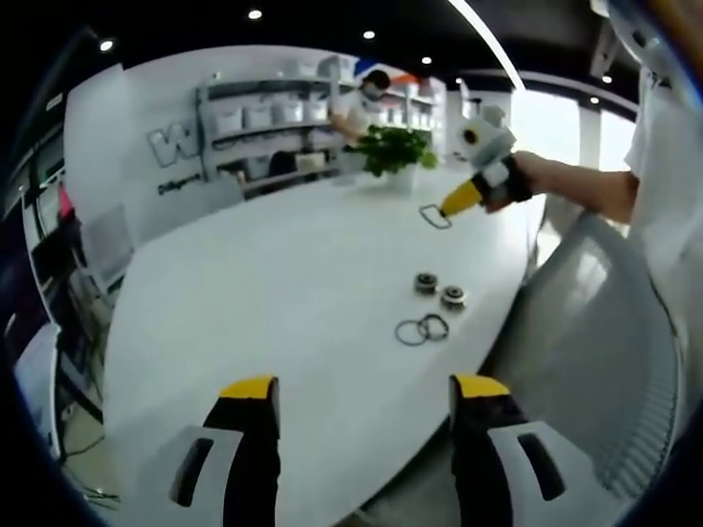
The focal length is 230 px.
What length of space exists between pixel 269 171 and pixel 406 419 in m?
2.53

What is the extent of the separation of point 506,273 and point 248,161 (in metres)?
2.42

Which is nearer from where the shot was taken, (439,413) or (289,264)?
(439,413)

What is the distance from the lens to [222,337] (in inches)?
11.63

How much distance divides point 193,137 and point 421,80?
408.2cm

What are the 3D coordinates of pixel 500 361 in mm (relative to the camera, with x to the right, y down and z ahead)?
(192, 126, 257)

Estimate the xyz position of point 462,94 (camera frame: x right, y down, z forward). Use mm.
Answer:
(935, -1567, 1511)

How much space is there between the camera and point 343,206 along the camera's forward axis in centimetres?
81.6

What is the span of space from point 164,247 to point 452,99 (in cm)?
581.3

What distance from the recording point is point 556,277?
274 mm

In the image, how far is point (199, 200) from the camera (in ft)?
3.35

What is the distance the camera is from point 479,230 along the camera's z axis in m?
0.58

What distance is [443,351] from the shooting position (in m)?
0.26

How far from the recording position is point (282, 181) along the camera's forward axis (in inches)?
102.95

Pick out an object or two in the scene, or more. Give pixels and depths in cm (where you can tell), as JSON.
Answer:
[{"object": "wheels", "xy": [427, 283], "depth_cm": 36.1}, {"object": "loose rings", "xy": [423, 327]}]

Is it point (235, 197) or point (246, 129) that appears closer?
point (235, 197)

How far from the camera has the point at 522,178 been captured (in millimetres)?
244

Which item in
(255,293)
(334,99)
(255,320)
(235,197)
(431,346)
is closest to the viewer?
(431,346)
